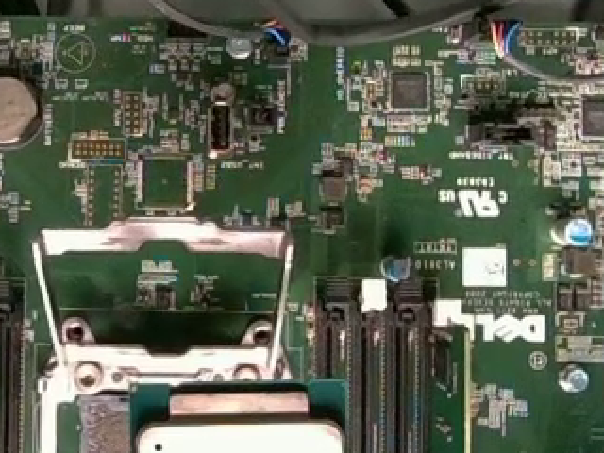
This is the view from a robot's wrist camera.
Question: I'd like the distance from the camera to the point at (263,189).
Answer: 0.226m

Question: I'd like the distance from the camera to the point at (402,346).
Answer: 0.227m

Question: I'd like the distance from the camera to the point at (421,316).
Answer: 0.222m

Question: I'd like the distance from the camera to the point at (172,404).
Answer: 0.136m

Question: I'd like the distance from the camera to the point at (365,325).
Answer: 0.224m

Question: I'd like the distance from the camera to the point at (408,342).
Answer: 0.227m

